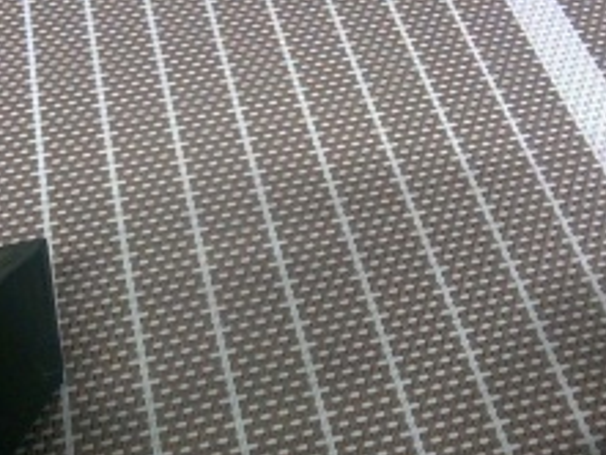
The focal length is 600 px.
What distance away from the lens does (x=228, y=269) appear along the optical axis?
102 millimetres

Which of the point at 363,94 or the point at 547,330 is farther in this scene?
the point at 363,94

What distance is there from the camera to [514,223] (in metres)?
0.11

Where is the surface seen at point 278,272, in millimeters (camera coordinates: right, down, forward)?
(-4, 8, 102)

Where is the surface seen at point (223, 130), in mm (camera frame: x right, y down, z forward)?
(-15, -19, 115)

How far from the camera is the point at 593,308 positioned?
10.0cm

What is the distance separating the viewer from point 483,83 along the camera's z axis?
12.2 centimetres

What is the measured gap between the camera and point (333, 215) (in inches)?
4.21

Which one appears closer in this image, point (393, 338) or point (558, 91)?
point (393, 338)

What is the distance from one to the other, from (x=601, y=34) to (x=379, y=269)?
0.246ft

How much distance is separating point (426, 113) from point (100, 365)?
76 mm

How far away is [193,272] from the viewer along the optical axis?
0.10 metres

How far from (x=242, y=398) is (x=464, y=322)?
3.8 cm

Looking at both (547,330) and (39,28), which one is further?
(39,28)

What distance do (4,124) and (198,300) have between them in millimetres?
54

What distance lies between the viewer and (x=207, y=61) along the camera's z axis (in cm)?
12.3

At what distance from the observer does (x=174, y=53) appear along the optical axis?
123 millimetres

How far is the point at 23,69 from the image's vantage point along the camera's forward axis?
0.12 meters

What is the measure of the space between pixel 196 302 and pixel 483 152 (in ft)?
0.20

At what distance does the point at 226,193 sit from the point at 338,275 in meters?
0.03

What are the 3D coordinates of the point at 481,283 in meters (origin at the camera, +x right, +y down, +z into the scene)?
(0.030, 0.010, 0.102)

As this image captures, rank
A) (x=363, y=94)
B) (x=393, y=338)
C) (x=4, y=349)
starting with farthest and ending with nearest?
(x=363, y=94)
(x=393, y=338)
(x=4, y=349)

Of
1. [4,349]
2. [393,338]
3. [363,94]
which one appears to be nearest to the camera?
[4,349]
